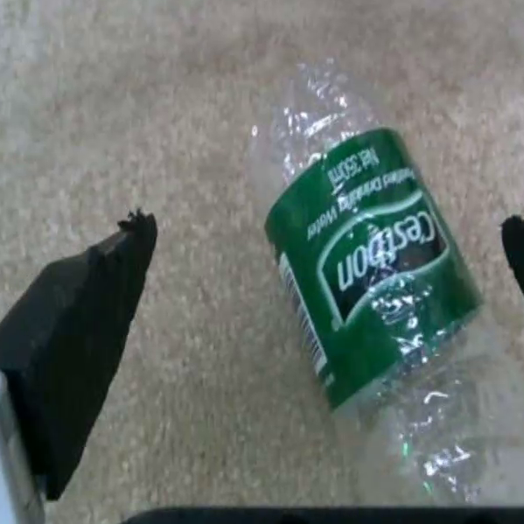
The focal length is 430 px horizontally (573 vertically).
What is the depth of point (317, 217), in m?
0.14
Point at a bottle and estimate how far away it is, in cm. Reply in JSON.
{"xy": [425, 390], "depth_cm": 11.9}
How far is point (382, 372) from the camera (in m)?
0.12
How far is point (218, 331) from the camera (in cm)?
17.7
